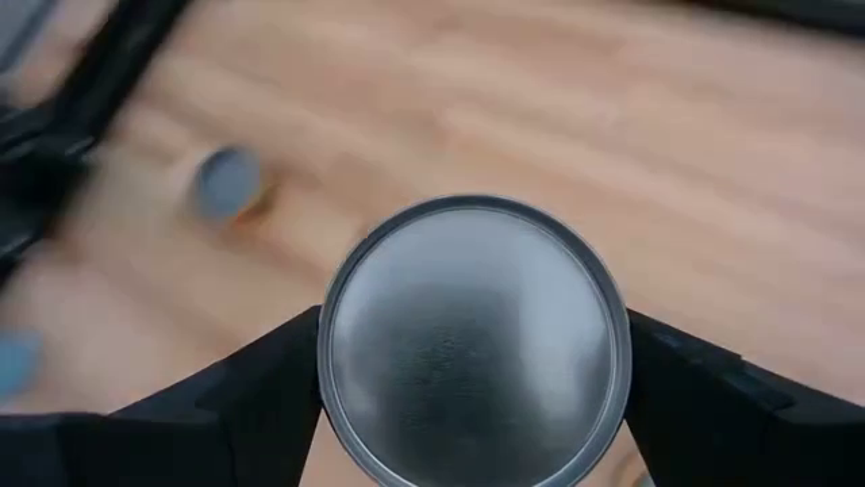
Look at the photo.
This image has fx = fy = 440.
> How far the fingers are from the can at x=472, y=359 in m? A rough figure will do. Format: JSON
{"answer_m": 0.01}
